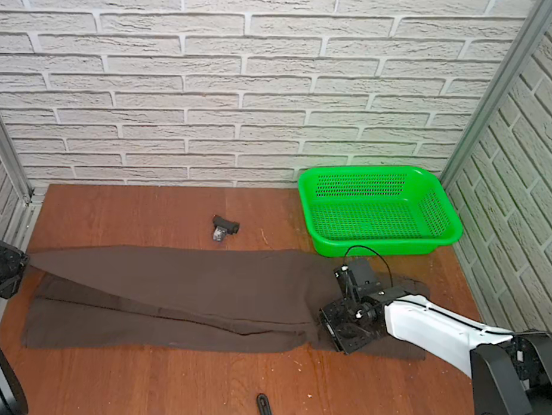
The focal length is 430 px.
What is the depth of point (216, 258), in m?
1.10
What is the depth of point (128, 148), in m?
1.17
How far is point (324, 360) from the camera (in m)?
0.93
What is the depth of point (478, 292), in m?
1.10
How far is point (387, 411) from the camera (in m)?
0.87
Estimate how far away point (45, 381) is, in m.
0.89
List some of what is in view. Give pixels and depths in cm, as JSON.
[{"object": "green plastic basket", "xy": [397, 210], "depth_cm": 121.9}, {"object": "small black clamp part", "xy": [221, 227], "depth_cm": 113.7}]
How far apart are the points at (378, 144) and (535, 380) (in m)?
0.79
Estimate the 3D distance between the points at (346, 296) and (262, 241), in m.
0.38
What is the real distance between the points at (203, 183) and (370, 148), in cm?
47.4
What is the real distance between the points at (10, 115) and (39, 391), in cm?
67.4
